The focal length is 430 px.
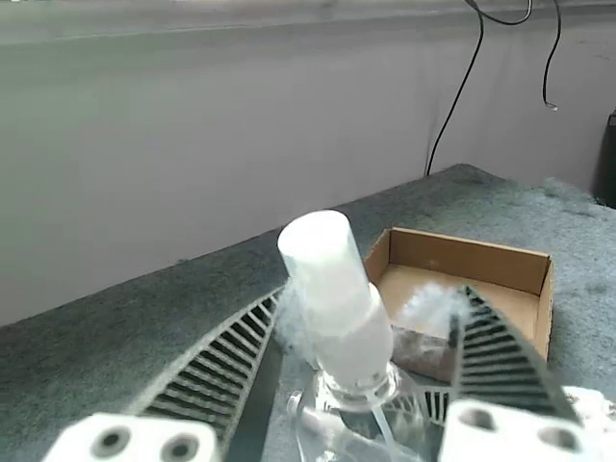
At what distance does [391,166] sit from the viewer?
2.202 ft

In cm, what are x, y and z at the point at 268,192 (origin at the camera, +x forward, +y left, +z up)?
(55.6, 5.1, 4.9)

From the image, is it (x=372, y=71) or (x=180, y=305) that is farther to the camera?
(x=372, y=71)

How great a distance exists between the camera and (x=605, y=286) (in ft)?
1.42

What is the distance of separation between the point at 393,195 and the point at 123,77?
41.7 cm

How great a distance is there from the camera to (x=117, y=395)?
343 millimetres

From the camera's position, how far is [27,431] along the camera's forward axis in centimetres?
31.4

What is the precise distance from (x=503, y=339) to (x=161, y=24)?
0.40 metres

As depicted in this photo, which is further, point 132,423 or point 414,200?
point 414,200

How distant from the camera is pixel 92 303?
458mm

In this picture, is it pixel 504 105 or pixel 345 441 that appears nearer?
pixel 345 441

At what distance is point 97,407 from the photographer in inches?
13.05

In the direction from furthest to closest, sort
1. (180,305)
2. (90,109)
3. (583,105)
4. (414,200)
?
1. (583,105)
2. (414,200)
3. (180,305)
4. (90,109)

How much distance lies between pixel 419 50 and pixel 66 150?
468mm

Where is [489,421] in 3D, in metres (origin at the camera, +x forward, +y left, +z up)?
(0.076, -0.031, -0.033)

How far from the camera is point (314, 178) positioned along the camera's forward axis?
1.944 ft

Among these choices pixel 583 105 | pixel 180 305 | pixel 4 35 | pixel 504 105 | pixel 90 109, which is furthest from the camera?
pixel 583 105

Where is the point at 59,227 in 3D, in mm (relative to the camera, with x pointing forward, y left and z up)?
(422, 241, 2)

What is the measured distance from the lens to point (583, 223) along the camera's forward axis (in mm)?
555

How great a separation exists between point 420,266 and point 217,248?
24.4cm

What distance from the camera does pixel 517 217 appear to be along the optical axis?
586 millimetres

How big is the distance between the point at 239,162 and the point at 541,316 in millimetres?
351

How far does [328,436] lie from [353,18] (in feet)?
1.56
